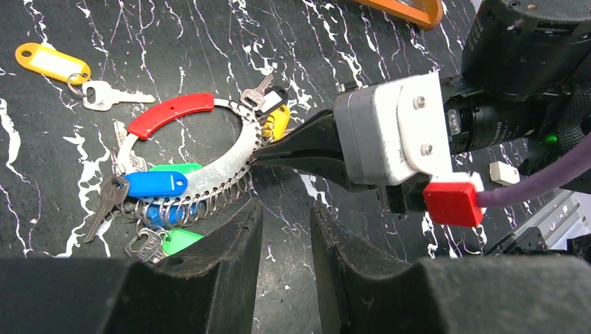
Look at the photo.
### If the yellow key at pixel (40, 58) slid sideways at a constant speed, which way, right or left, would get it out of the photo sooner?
Left

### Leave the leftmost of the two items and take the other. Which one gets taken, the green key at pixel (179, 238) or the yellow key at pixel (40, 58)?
The green key

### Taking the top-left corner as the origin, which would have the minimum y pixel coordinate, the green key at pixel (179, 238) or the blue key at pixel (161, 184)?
The blue key

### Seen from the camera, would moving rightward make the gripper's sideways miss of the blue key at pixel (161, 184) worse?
Yes

